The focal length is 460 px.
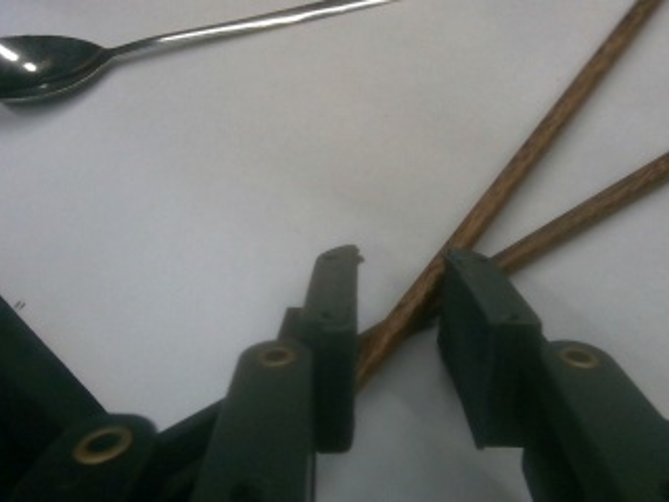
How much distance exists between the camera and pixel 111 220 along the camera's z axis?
5.50 inches

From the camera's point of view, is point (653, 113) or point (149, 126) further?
point (149, 126)

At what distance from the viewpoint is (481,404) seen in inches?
2.84

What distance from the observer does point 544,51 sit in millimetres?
144

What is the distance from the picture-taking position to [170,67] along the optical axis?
16.5cm

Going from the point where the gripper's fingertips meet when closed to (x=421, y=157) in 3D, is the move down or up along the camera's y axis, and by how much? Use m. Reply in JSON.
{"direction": "up", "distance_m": 0.034}

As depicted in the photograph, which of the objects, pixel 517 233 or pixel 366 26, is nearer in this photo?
pixel 517 233

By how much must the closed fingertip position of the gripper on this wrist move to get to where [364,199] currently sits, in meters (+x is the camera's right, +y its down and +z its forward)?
(-0.006, -0.021, 0.018)

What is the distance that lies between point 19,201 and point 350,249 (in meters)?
0.109

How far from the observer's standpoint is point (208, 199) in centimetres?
13.8

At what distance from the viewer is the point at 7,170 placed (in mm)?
155

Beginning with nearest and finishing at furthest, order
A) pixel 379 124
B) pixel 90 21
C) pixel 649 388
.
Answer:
pixel 649 388, pixel 379 124, pixel 90 21

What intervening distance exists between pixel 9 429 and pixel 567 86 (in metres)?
0.181

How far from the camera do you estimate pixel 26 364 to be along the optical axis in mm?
123

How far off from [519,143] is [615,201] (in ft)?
0.101

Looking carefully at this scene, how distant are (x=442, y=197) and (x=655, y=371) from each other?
66mm

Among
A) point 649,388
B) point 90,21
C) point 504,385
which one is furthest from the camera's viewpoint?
point 90,21

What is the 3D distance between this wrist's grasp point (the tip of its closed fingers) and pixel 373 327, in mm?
14

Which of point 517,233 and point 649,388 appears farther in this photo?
point 517,233

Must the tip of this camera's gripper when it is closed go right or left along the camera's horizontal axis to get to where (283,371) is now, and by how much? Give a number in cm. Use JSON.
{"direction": "left", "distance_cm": 2.2}

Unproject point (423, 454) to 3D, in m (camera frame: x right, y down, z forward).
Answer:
(0.020, 0.045, 0.100)

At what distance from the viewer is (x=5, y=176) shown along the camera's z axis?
6.05 inches

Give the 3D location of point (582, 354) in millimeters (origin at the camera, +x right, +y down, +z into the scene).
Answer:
(37, 15, 66)

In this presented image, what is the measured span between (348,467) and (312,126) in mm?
98

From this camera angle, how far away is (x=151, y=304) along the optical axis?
0.126 metres

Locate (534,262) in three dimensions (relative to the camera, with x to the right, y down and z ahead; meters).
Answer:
(0.052, 0.003, 0.114)

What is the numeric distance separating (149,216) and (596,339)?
12.6 centimetres
